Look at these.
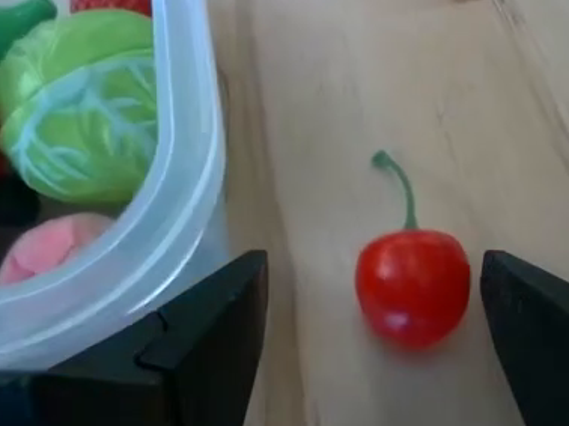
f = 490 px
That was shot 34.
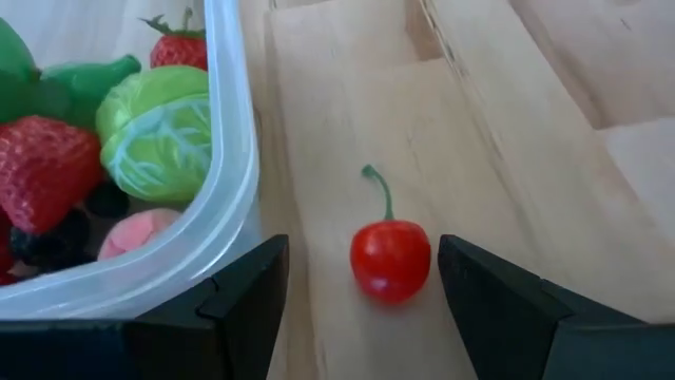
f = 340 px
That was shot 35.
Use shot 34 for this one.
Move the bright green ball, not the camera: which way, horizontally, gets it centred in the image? right
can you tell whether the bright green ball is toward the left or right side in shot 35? left
